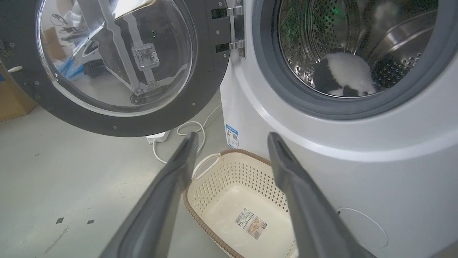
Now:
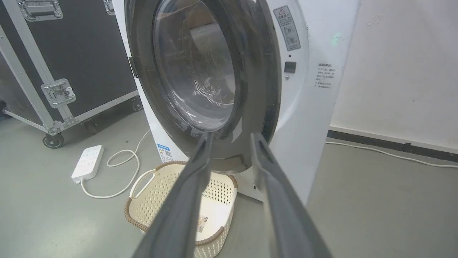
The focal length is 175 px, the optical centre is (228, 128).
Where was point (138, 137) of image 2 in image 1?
[207, 111]
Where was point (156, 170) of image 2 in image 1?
[221, 154]
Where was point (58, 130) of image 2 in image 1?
[142, 91]
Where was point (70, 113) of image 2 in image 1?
[153, 77]
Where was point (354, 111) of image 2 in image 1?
out of view
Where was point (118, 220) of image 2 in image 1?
hidden
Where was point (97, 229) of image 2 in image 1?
hidden
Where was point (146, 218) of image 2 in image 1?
[203, 202]
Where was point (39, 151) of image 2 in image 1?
hidden
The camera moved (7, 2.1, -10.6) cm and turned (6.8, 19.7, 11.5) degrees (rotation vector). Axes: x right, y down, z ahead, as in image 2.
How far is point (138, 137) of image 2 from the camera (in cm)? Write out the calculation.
Match in image 1: (207, 111)
Lens distortion: small
Without the rotation = (207, 111) rotated by (-6.8, -19.7, -11.5) degrees = (140, 143)
Parallax in y = 143 - 137 = 6 px, too small to triangulate
Depth by eye: about 107.0 cm
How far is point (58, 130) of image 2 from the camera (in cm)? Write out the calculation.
Match in image 1: (142, 91)
Lens distortion: too large to triangulate
Depth by eye: about 90.8 cm
